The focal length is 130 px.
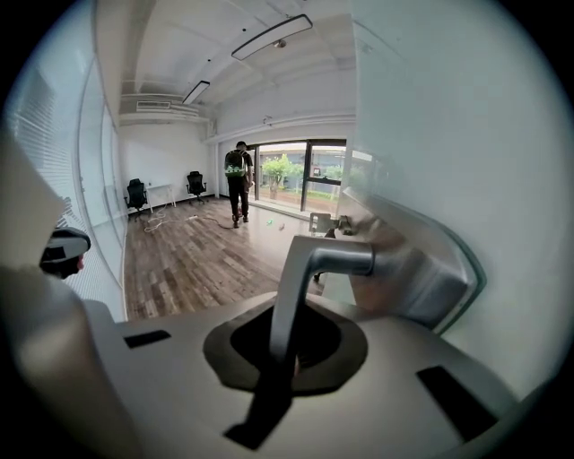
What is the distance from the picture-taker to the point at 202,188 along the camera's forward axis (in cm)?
441.0

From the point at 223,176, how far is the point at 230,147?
1126 millimetres

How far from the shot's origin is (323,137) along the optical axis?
253.3cm

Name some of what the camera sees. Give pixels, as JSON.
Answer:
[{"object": "lever", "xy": [305, 264]}, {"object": "handle plate", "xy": [422, 277]}]

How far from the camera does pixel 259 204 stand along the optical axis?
405.4cm

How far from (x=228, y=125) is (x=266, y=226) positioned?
3852mm

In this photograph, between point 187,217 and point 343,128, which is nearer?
point 343,128

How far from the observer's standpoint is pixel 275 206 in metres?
3.832

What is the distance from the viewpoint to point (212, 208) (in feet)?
12.296

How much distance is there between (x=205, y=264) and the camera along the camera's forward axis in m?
1.570

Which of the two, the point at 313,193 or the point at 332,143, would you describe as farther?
the point at 313,193

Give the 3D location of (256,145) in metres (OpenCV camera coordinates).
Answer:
(-0.921, -2.560, 3.806)

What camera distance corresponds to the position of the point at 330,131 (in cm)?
237.5

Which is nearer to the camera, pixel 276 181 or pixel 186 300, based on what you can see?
pixel 186 300

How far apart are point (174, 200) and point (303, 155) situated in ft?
14.761

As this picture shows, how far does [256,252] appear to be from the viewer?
1923mm

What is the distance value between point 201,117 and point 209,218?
12.994ft

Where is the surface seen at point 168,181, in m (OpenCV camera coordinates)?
(-4.182, -1.609, 3.718)
